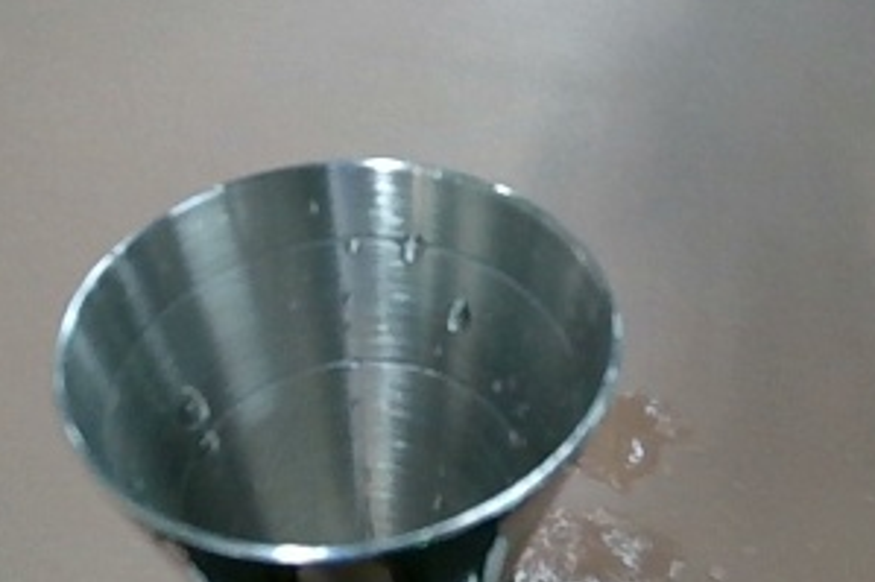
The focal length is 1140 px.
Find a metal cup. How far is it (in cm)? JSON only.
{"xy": [335, 375], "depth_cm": 12.9}
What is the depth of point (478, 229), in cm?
12.1
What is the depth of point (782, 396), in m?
0.288
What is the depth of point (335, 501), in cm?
13.3
